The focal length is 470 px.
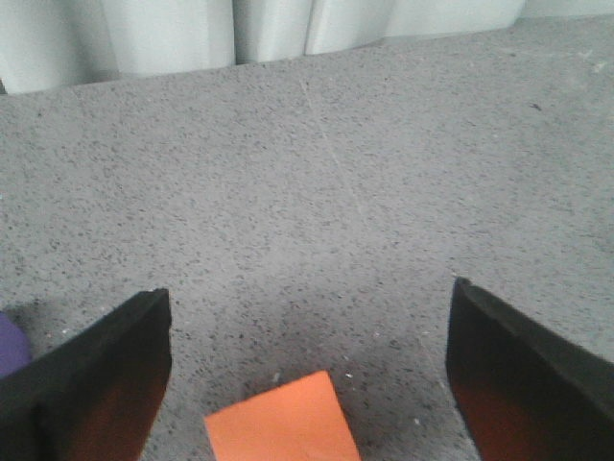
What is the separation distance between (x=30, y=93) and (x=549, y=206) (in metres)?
0.422

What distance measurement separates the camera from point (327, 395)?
0.217 meters

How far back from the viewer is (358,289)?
12.39 inches

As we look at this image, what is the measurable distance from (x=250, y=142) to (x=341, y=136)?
0.075m

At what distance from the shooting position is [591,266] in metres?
0.345

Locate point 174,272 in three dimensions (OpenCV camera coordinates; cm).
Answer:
(-8.7, 4.1, 30.8)

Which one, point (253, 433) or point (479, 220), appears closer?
point (253, 433)

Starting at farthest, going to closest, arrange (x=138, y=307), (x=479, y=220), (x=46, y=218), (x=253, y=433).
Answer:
1. (x=479, y=220)
2. (x=46, y=218)
3. (x=253, y=433)
4. (x=138, y=307)

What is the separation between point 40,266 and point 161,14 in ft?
0.688

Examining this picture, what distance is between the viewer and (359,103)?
416mm

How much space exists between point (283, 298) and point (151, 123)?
7.13 inches

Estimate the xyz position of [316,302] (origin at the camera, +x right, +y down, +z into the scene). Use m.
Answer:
(0.005, 0.060, 0.306)

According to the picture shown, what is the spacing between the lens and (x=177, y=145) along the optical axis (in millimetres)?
367

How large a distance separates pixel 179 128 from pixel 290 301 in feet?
0.557

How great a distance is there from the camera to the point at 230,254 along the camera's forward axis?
31.9cm

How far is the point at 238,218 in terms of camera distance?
336mm

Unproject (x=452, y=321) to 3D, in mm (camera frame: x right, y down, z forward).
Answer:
(33, 26, 109)

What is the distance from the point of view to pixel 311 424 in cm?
20.9

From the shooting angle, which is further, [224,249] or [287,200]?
[287,200]

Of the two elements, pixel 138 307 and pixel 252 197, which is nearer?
pixel 138 307

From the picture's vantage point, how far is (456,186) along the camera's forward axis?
0.374 meters

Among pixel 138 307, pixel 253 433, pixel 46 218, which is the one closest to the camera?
pixel 138 307

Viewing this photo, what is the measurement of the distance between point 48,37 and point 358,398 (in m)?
0.349
